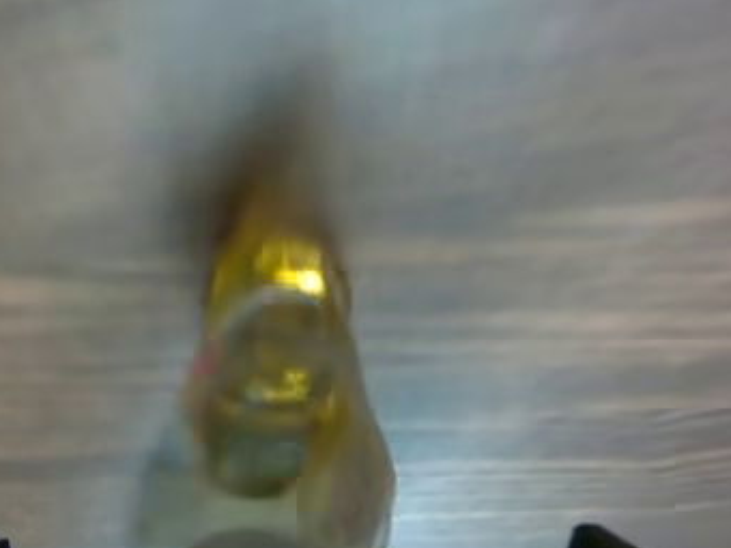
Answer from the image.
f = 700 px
By my estimate, the point at (x=680, y=460) is 262 mm from the camera.
In camera coordinates, the point at (x=680, y=441) has a depth of 260 mm.
Of the point at (x=239, y=82) and the point at (x=682, y=458), the camera is closer to the point at (x=239, y=82).
The z-distance from the camera to the point at (x=127, y=390) is 237 mm.
The point at (x=353, y=65) has a depth from the camera of 216 mm.
The distance from the camera to the point at (x=127, y=106) is 212 mm.
Measured in 3D, the distance from the point at (x=239, y=82) to the point at (x=127, y=390) is 111 mm.
